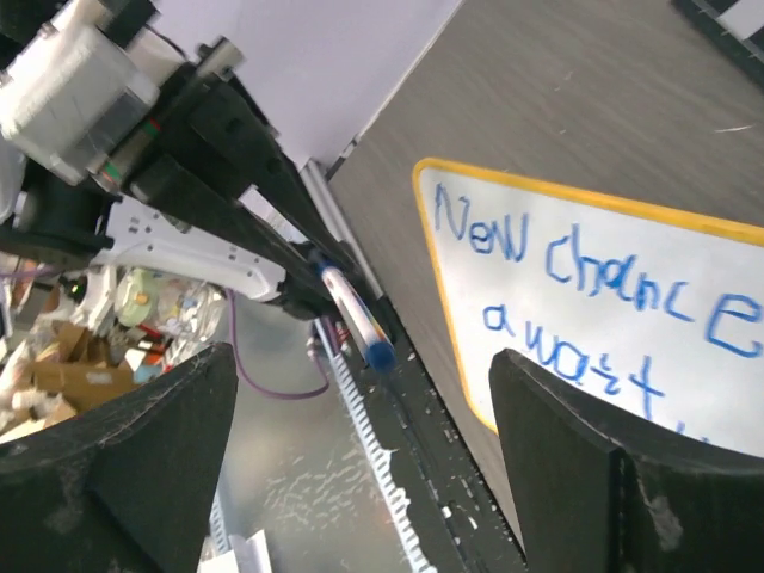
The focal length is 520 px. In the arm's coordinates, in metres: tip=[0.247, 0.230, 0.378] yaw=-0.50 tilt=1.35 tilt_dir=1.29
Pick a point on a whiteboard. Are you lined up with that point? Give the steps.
Whiteboard: pixel (701, 316)
Going straight down, the gripper lands at: (695, 445)
Gap right in the image: about 0.058 m
Gap up in the image: about 0.041 m
Image right, in the arm's axes = (cos(yaw), sin(yaw)) = (cos(-0.50), sin(-0.50)) = (0.878, -0.479)
Image up, in the arm's axes = (-sin(yaw), cos(yaw)) = (0.479, 0.878)
Move = gap right * image right + gap up * image up = 0.058 * (0.878, -0.479) + 0.041 * (0.479, 0.878) = (0.071, 0.008) m
Goal = tip + move = (0.247, 0.230) + (0.071, 0.008) = (0.318, 0.238) m
Length of the move = sqrt(0.071^2 + 0.008^2) = 0.071 m
Lined up (within 0.02 m)? 0.071 >= 0.02, so no
